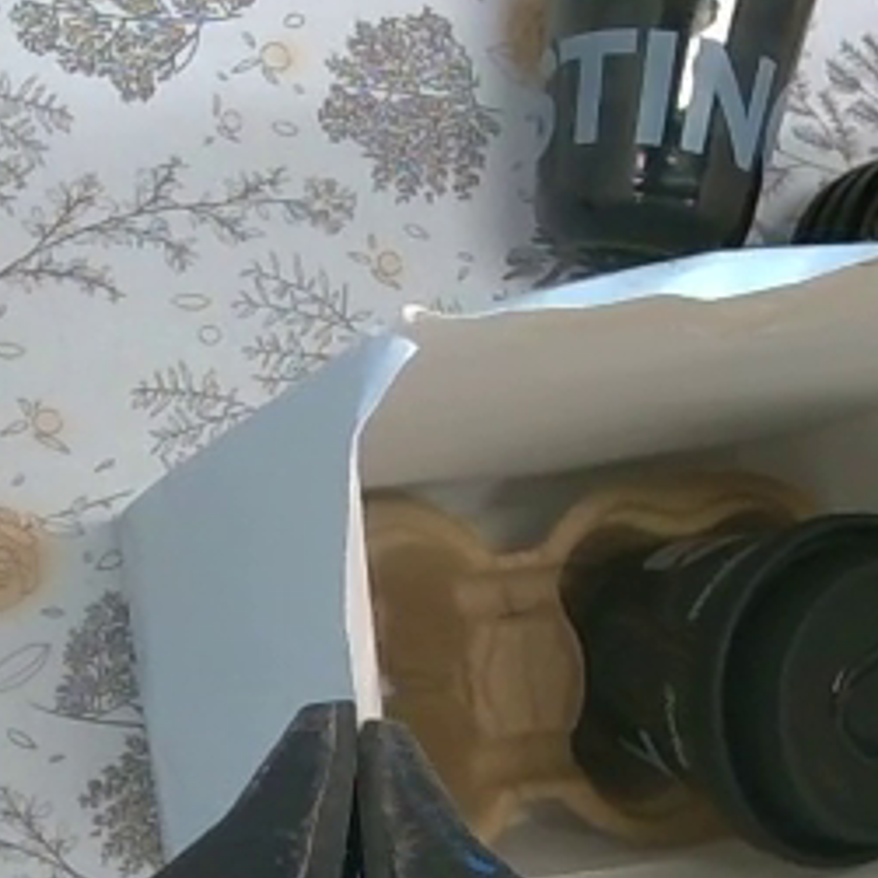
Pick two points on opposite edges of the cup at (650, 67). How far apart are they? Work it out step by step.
Physical span ≈ 7.1 cm
Edge pixels: (543, 65), (791, 71)
Span in the image = √((791 − 543)² + (71 − 65)²) = 248 px
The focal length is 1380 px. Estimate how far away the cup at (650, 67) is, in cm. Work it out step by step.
Distance from the camera = focal length × physical span / span in the image = 1380 × 7.1 / 248 = 39.5 cm
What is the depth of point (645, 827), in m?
0.387
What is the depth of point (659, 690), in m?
0.351
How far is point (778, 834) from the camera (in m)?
0.331
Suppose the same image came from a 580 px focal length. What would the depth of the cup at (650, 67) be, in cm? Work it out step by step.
Distance from the camera = focal length × physical span / span in the image = 580 × 7.1 / 248 = 16.6 cm
